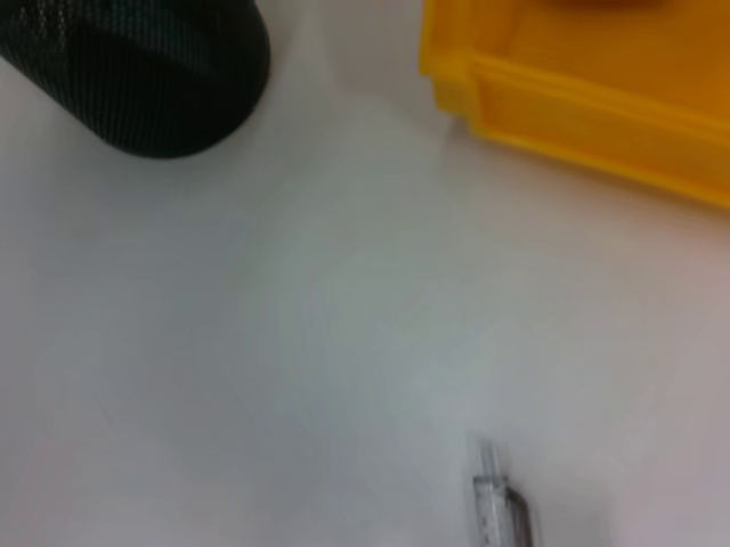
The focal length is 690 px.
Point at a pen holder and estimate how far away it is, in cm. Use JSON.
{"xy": [137, 80], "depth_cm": 21.4}
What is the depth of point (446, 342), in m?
0.23
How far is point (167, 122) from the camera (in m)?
0.24
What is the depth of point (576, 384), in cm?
22.4
